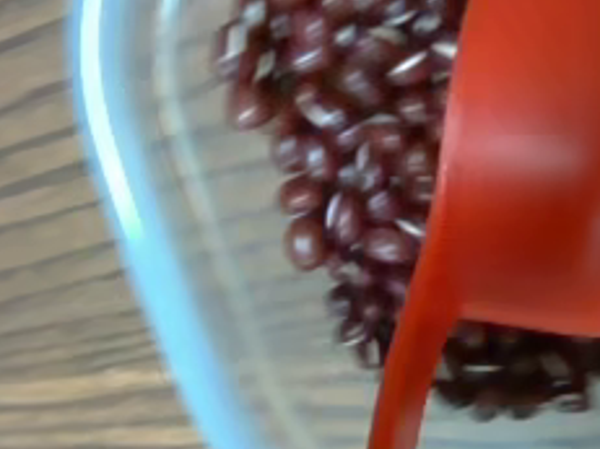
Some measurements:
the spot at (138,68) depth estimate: 4.1 in
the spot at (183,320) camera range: 4.4 in
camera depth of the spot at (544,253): 3.8 in
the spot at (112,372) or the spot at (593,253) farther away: the spot at (112,372)
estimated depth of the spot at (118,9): 4.0 in
